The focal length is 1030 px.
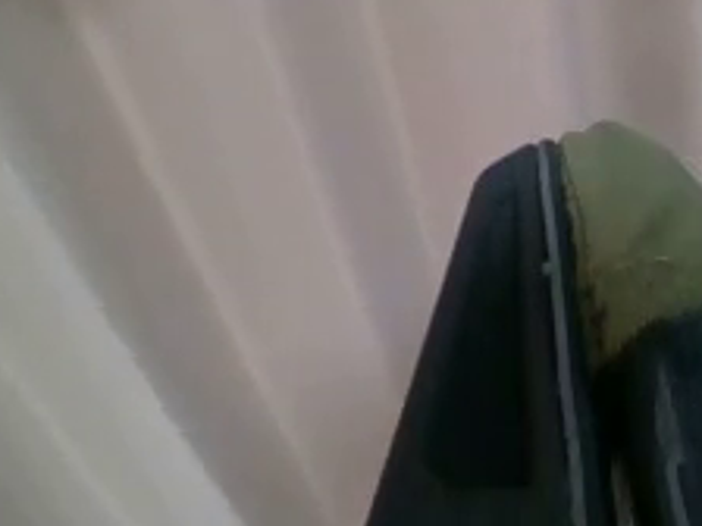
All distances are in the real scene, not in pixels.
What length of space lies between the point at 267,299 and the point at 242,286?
0.025 metres

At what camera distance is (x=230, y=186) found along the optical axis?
79.2 centimetres

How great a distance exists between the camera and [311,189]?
794 millimetres

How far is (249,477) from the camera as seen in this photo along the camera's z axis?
94.3 cm

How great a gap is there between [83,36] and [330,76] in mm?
176

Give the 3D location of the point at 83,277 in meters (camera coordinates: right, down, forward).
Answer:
(-0.182, 0.008, 0.745)

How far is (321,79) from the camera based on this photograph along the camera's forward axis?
769 millimetres

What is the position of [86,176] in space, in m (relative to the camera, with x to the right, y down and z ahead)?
(-0.178, -0.061, 0.733)

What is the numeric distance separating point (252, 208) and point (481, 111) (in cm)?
20.8

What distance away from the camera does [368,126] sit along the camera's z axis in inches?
32.63

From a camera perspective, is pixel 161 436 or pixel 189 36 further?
pixel 161 436

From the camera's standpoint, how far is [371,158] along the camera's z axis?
841 mm

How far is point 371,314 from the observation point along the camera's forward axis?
35.14 inches

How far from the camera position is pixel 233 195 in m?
0.798

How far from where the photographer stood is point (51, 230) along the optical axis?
715mm

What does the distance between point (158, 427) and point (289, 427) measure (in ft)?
0.496

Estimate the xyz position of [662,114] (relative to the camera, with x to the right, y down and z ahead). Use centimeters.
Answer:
(30.0, -14.5, 96.0)

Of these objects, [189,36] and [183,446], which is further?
[183,446]

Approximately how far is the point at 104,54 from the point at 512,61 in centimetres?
32.0

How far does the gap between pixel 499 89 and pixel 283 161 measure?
0.653ft
